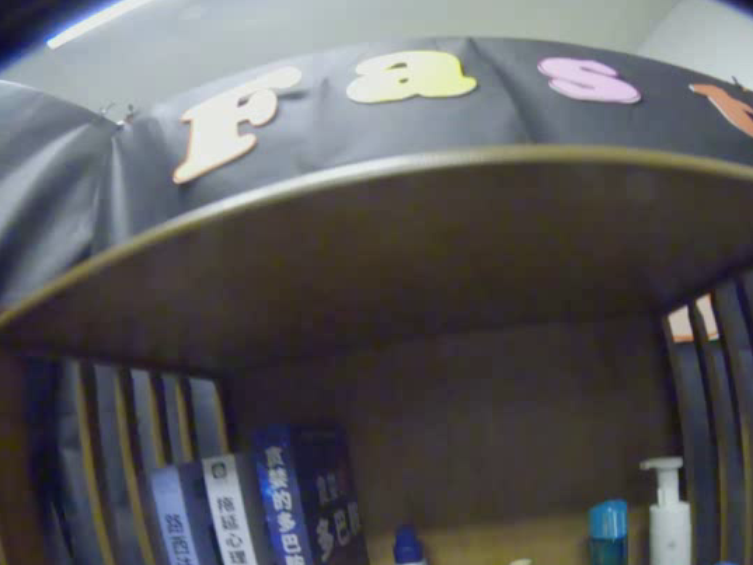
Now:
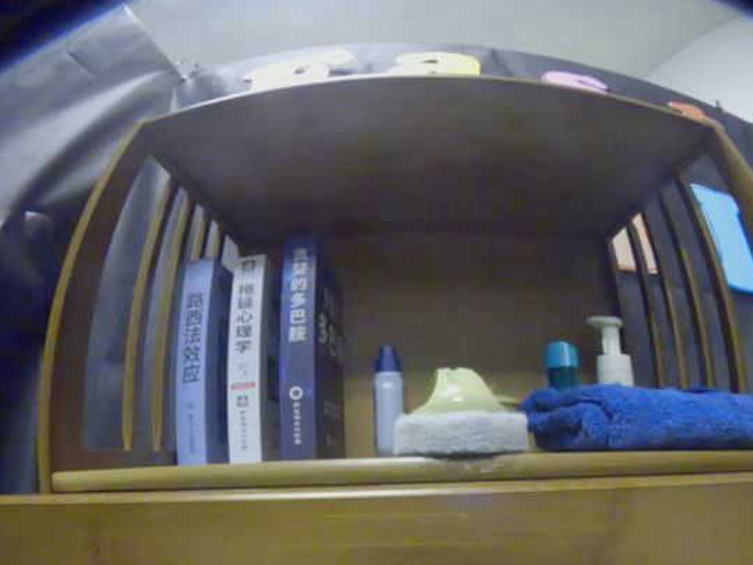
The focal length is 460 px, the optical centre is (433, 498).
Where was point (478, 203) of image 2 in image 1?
[493, 306]
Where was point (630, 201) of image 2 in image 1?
[697, 285]
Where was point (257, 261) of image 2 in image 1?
[227, 464]
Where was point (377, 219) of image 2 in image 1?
[365, 339]
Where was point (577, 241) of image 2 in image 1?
[624, 323]
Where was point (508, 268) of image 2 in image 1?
[542, 378]
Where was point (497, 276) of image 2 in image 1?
[530, 393]
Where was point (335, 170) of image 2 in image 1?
[281, 307]
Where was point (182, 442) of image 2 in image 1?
out of view
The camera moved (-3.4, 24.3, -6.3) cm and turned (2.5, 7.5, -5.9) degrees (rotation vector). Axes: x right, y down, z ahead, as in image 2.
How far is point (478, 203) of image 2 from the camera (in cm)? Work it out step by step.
Same point in image 1: (493, 306)
Lens distortion: too large to triangulate
Estimated depth ≈ 46.0 cm
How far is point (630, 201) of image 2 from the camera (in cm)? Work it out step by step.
Same point in image 1: (697, 285)
Lens distortion: too large to triangulate
Estimated depth ≈ 41.1 cm
